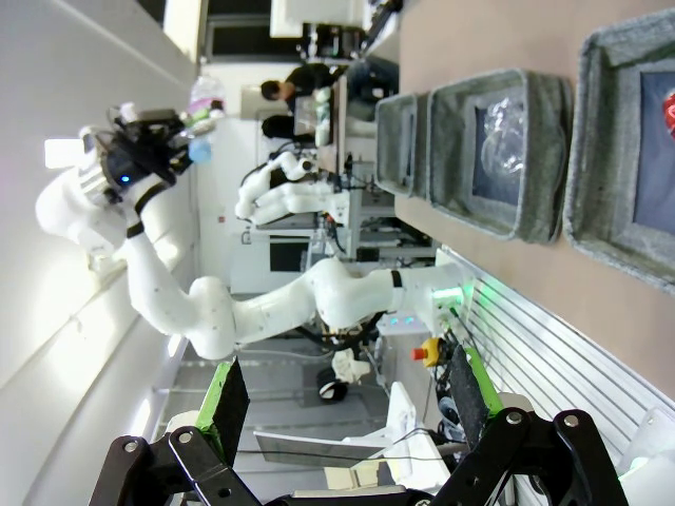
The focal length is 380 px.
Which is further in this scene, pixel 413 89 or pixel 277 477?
pixel 277 477

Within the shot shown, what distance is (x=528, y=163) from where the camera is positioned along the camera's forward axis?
0.402 m

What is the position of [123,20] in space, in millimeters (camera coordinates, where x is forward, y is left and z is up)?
(2818, 2073, 2361)

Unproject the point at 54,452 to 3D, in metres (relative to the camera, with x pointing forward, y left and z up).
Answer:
(1.564, 1.601, -1.083)

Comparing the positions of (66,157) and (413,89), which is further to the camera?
(66,157)

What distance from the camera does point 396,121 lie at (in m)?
0.978

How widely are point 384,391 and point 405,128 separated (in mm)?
3652

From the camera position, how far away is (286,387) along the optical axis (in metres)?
4.190

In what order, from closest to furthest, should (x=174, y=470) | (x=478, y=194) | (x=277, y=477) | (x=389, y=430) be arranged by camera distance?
(x=174, y=470) < (x=478, y=194) < (x=389, y=430) < (x=277, y=477)

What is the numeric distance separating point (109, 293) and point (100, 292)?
0.438 feet

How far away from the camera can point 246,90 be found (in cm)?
557.7

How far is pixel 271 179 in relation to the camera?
8.568 feet

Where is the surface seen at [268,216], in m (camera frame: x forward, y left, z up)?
(2.516, 0.448, 0.301)

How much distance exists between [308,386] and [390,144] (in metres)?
3.673

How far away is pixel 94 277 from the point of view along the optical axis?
8.065 feet

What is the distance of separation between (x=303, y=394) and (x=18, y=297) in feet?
10.318

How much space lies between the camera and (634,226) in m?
0.309

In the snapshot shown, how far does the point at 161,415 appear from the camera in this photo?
131.38 inches

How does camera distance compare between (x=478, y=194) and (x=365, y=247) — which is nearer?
(x=478, y=194)

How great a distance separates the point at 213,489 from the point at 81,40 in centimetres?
327.9

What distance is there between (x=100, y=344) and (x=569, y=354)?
284.7 centimetres

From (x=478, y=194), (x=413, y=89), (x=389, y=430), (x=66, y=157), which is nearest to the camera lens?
(x=478, y=194)

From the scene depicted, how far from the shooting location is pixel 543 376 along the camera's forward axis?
650 mm
